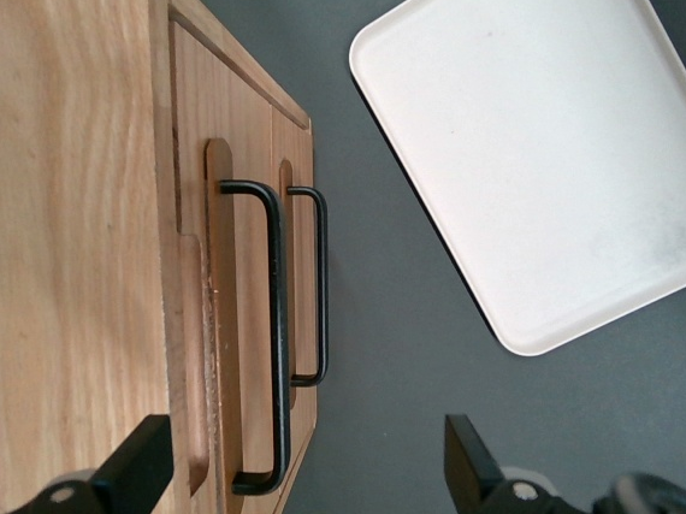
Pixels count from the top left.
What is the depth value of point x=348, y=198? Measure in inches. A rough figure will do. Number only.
20

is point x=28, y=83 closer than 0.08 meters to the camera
No

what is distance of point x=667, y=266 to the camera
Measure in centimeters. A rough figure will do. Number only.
47

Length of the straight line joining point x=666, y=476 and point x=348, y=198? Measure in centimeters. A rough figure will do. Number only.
45

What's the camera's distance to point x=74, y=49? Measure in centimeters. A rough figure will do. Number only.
17

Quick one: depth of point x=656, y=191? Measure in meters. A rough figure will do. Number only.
0.46

